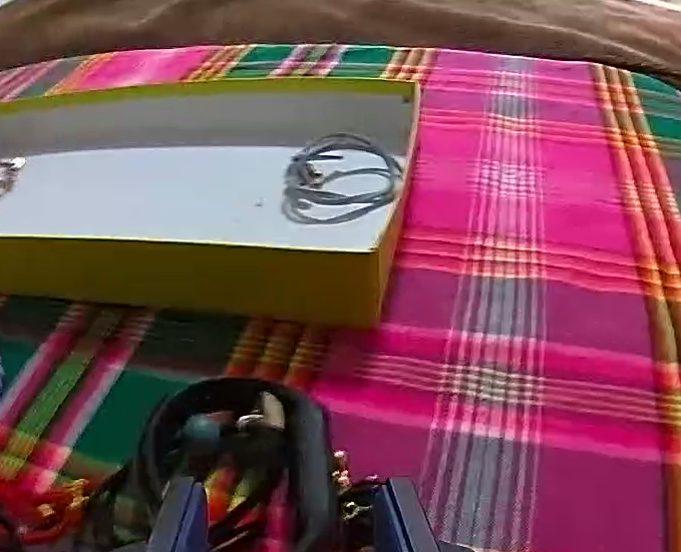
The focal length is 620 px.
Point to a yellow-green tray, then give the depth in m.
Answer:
(129, 267), 0.213 m

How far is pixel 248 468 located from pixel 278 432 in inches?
0.52

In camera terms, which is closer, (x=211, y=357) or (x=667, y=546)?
(x=667, y=546)

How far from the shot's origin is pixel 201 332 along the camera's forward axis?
215 millimetres

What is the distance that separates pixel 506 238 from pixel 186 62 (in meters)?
0.32

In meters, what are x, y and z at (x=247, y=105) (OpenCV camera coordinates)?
(-0.049, -0.094, 0.326)

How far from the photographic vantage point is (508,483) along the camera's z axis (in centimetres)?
16.1

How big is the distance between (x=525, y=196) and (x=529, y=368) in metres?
0.11

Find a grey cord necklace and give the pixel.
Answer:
[341,172]

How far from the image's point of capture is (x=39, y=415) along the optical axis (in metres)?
0.19

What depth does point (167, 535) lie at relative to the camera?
88 millimetres

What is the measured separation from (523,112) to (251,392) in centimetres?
25.7

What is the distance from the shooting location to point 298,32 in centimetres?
75.3

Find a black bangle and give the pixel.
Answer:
(241, 490)

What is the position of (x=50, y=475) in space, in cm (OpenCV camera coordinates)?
(-8.9, 6.0, 16.8)

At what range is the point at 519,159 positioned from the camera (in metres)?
0.30

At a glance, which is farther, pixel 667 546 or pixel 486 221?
pixel 486 221

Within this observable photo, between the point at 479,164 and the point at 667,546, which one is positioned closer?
the point at 667,546

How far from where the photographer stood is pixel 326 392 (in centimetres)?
19.1

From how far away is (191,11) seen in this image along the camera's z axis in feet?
2.59
